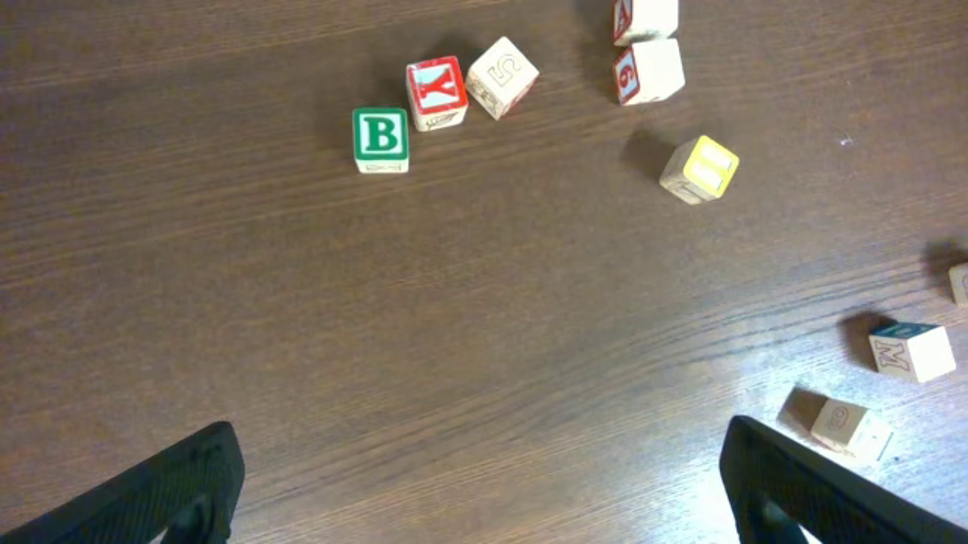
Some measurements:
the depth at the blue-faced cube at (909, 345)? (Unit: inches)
12.8 in
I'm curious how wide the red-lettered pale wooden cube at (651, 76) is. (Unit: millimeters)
39 mm
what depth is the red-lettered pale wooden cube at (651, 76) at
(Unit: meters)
0.303 m
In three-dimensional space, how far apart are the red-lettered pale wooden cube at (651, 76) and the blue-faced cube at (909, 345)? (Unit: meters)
0.249 m
